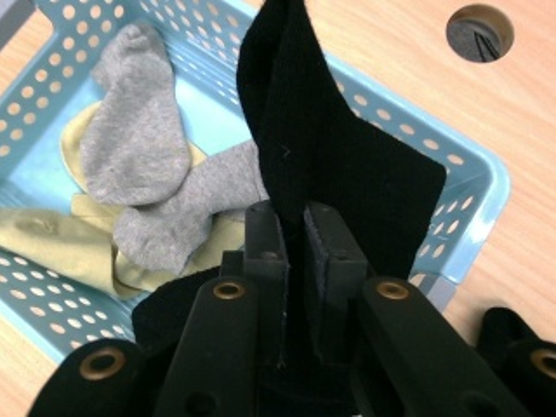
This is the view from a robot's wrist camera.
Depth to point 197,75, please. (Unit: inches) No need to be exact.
11 in

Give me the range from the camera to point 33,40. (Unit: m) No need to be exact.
0.30 m

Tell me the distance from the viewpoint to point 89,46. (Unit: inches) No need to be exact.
11 in

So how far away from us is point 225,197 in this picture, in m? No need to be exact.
0.25 m

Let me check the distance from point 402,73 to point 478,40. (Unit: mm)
69 mm

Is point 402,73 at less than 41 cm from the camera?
yes

